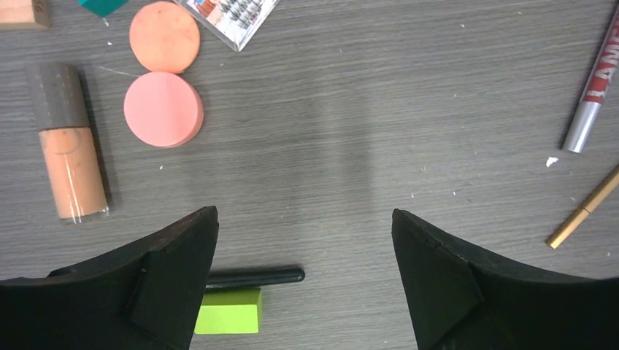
Of the surface at 415,151 and the surface at 471,267, the more distant from the viewpoint is the surface at 415,151.
Of the surface at 428,260 and the surface at 311,248, the more distant from the viewpoint is the surface at 311,248.
From the lens, the surface at 347,92 is about 246 millimetres away.
The surface at 206,155 has a depth from the camera of 251 millimetres.
